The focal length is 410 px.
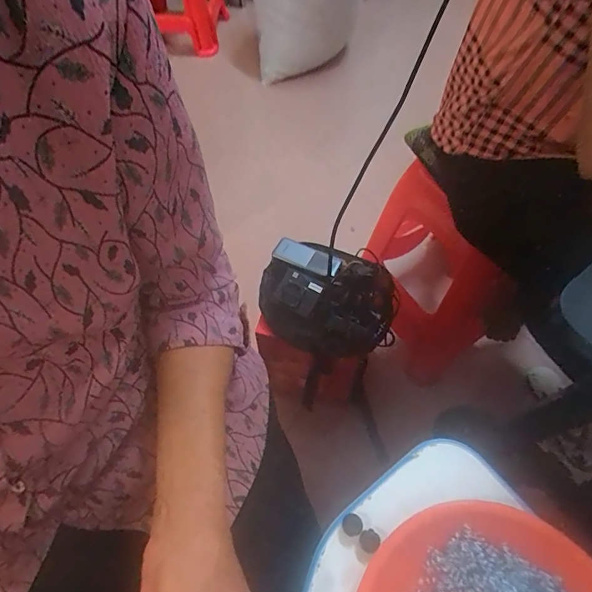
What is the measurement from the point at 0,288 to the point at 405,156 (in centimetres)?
73.3

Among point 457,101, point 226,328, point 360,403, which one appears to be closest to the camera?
point 226,328

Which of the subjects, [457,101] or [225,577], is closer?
[225,577]

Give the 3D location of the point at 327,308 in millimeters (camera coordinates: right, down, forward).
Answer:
(58, 23, 744)

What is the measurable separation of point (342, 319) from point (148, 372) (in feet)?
1.372

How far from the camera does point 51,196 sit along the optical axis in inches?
8.69

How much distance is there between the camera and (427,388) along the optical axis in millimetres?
1093

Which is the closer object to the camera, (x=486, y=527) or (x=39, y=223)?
(x=39, y=223)

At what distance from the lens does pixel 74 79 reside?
0.612ft

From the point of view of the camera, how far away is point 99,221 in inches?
9.58

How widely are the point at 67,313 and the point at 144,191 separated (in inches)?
3.65

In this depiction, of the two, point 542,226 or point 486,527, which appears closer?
point 486,527

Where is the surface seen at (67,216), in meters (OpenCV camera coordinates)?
(-0.131, -0.045, 0.234)

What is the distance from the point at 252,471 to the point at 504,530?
229 mm

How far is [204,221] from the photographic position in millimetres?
327

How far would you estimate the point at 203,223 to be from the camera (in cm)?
32.6

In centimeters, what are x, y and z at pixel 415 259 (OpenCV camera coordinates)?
(38.4, -11.7, 130.6)

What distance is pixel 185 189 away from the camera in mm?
295

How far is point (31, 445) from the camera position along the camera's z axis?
29.2 cm

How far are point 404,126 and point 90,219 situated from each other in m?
0.703

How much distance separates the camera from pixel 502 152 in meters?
0.589

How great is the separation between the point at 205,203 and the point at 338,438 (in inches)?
30.03

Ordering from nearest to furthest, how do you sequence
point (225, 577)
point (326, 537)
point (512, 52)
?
point (225, 577) → point (326, 537) → point (512, 52)
